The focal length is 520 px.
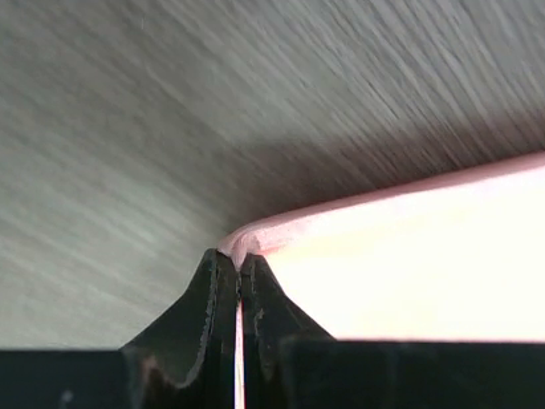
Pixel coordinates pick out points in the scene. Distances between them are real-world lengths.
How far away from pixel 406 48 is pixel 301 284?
3.45 inches

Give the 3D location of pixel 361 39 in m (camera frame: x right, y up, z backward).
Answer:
(0.024, 0.045, -0.142)

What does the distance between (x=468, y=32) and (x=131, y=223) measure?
11.4 cm

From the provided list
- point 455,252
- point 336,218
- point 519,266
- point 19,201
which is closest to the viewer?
point 19,201

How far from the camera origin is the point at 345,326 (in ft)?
0.704

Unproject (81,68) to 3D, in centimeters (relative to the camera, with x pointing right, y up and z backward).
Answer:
(-4.7, 3.3, -12.5)

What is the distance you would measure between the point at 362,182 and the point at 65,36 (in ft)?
0.334

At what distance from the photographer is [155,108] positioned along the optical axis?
137mm

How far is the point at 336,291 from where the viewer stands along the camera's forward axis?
7.79 inches

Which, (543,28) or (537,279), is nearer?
(543,28)

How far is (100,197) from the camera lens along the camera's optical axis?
0.150 m

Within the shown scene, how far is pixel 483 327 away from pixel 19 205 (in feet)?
0.691

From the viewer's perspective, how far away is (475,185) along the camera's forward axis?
7.18 inches

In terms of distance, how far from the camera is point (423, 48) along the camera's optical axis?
0.149 metres

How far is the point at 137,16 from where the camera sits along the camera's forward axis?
121 mm

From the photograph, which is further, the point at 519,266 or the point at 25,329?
the point at 519,266

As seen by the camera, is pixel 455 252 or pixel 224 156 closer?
pixel 224 156

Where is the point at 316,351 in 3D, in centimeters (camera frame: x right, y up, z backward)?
(0.3, -1.0, -3.5)

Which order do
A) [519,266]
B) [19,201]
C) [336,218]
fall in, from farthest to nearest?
1. [519,266]
2. [336,218]
3. [19,201]

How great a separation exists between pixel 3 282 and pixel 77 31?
8.5 cm

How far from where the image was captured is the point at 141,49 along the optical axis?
0.126 m

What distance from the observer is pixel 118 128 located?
13.8 cm

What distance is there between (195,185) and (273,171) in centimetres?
2.5
